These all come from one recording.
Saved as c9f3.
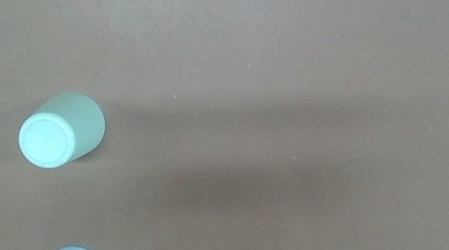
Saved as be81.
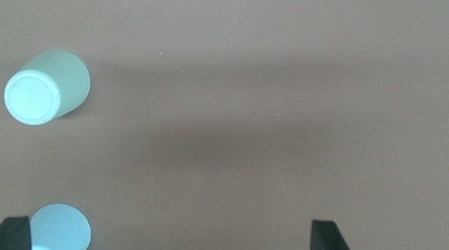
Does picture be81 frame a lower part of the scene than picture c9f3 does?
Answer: yes
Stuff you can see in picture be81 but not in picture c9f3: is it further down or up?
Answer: down
